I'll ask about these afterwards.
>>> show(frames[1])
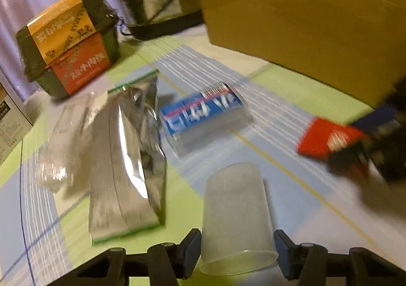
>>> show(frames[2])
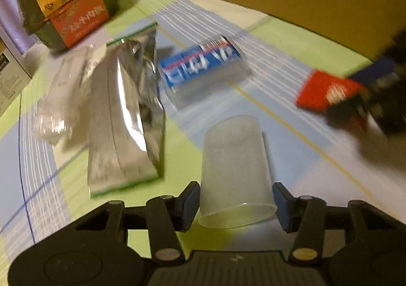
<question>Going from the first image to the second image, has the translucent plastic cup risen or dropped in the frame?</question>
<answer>Risen.</answer>
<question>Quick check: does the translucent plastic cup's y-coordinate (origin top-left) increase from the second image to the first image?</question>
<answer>Yes.</answer>
